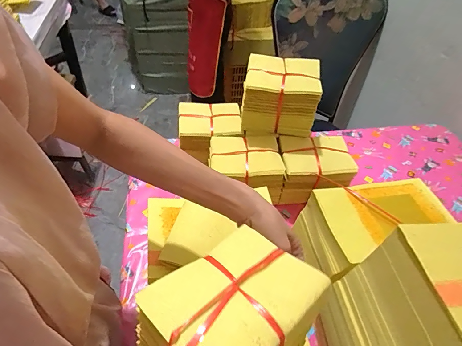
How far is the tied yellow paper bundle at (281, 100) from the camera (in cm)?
72.8
